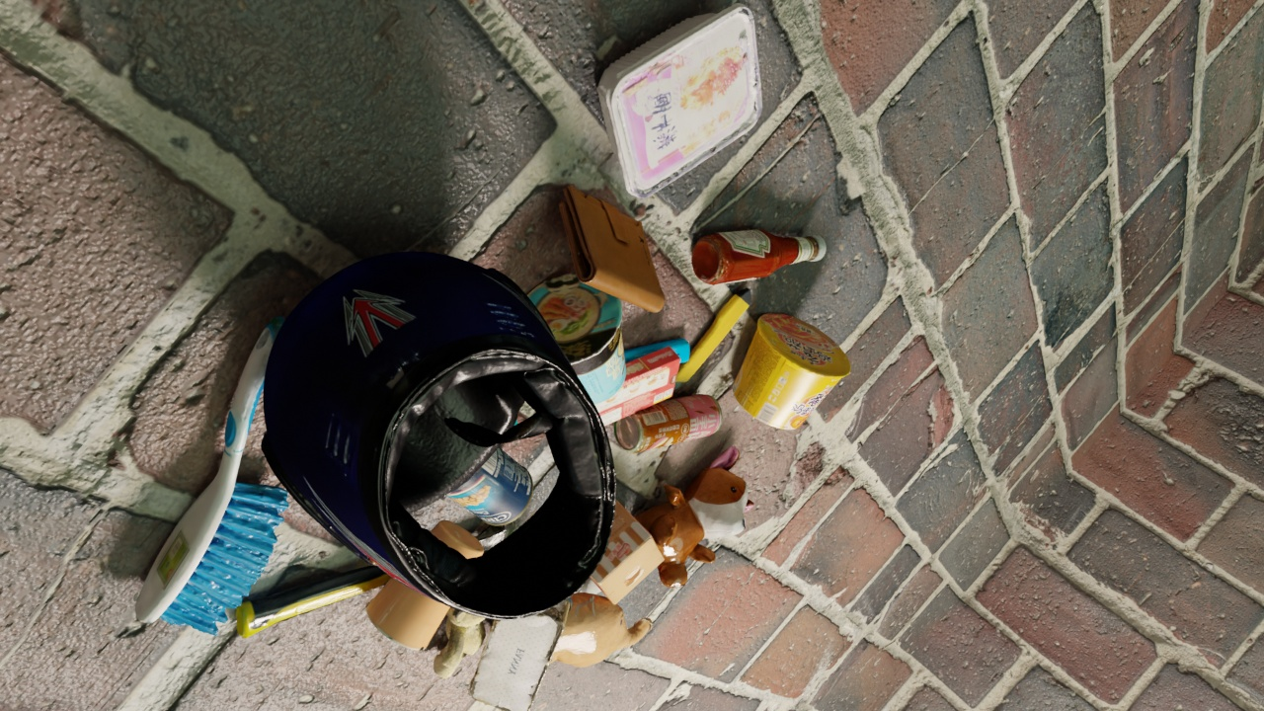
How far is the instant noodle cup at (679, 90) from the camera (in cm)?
87.1
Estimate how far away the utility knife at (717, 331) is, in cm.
116.2
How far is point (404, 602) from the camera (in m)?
0.936
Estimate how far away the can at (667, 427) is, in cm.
116.7
